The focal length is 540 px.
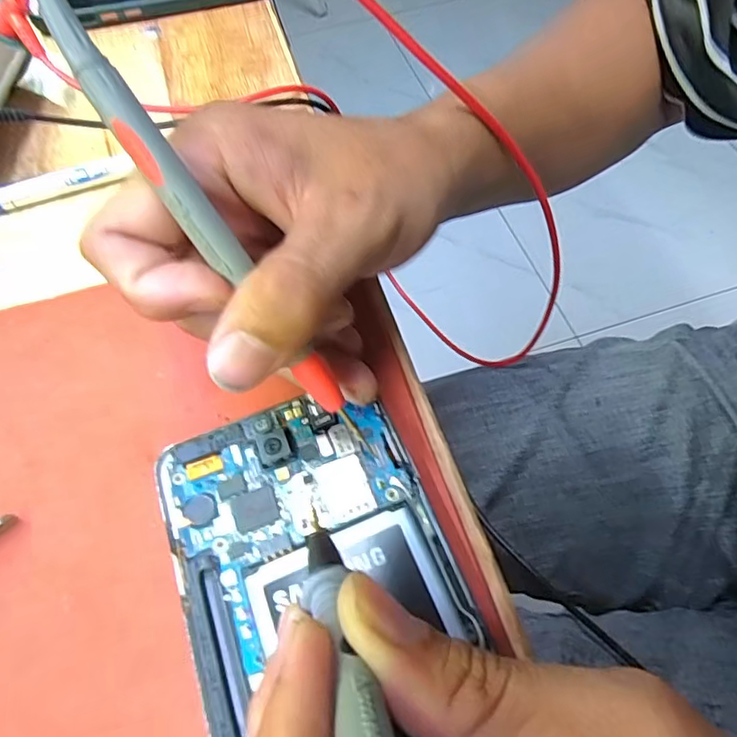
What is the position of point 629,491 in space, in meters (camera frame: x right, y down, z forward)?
(0.154, 0.072, 0.321)

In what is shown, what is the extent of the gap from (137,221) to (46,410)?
93 millimetres

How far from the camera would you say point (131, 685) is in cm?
15.3

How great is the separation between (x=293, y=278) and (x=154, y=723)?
0.125 meters

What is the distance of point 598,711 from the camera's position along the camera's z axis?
0.326 feet

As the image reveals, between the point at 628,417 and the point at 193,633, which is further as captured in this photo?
the point at 628,417

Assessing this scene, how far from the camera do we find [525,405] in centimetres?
33.2

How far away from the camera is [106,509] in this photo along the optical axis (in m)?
0.177

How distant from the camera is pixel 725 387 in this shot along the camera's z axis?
343 mm

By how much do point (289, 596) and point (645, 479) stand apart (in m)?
0.251

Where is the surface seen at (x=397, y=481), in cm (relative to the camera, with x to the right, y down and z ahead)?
(0.9, 3.5, 17.2)

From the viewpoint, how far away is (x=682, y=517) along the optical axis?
0.324 m

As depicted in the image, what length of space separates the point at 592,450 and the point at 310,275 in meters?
0.250

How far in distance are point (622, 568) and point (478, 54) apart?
1974 millimetres

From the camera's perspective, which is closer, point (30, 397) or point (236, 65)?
point (30, 397)

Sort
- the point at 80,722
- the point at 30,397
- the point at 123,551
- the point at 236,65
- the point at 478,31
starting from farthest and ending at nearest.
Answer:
the point at 478,31 > the point at 236,65 > the point at 30,397 > the point at 123,551 > the point at 80,722

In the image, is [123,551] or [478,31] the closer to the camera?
[123,551]

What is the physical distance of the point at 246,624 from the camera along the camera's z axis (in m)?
0.154

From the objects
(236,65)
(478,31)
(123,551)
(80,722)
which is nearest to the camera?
(80,722)

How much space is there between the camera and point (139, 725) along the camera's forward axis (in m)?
0.148

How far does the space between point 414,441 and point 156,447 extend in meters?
0.089

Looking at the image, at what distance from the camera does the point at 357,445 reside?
0.177m

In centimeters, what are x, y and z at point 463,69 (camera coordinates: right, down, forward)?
(33.3, -105.0, 185.2)
